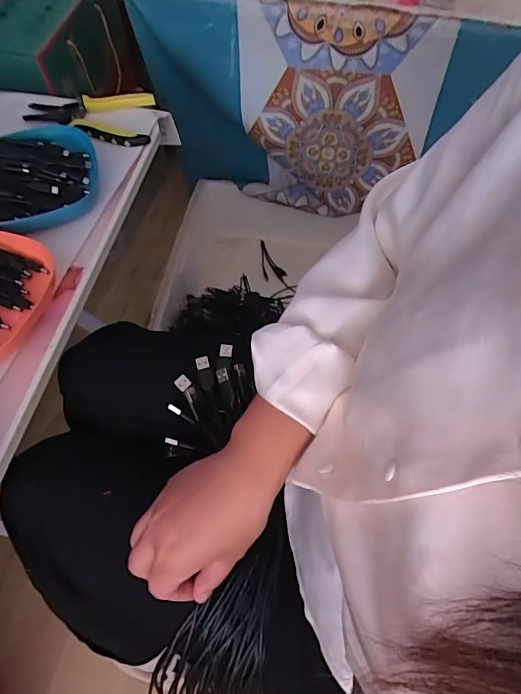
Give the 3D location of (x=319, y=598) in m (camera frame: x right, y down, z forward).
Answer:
(0.044, 0.189, 0.350)

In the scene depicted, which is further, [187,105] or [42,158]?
[187,105]

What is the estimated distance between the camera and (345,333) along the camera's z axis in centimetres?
33.8

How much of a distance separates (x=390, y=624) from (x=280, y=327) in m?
0.210

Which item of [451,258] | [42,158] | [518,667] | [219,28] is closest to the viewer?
[518,667]

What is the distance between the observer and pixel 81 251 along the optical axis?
1.503ft

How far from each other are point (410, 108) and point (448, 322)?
0.665 m

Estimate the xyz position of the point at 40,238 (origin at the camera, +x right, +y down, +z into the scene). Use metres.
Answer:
(-0.212, -0.105, 0.449)

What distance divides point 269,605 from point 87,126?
0.536 metres

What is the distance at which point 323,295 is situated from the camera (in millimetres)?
350

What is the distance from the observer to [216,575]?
1.111ft

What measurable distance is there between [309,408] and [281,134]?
65.9 centimetres

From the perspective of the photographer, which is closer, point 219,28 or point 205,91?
point 219,28

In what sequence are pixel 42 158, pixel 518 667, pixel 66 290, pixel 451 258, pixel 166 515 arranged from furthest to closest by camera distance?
pixel 42 158, pixel 66 290, pixel 166 515, pixel 451 258, pixel 518 667

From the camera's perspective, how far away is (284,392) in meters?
0.330

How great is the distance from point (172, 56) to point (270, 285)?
0.473m

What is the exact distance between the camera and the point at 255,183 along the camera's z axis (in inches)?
38.81

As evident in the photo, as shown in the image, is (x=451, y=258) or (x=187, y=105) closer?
(x=451, y=258)

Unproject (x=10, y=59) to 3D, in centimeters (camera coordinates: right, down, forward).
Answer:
(-45.8, -52.8, 85.5)

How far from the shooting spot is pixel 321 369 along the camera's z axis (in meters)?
0.328

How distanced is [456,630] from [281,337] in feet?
0.704

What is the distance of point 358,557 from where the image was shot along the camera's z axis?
24.1cm

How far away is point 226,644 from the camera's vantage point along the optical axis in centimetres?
36.1
